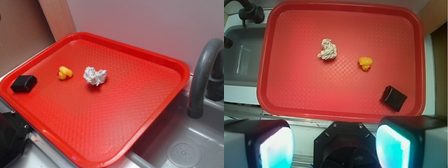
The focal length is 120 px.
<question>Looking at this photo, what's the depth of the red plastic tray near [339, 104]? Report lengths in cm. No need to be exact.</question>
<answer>approximately 28 cm</answer>
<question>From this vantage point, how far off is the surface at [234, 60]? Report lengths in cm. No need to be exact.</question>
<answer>approximately 32 cm</answer>
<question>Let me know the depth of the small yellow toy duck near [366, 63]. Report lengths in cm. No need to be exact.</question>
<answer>approximately 27 cm</answer>
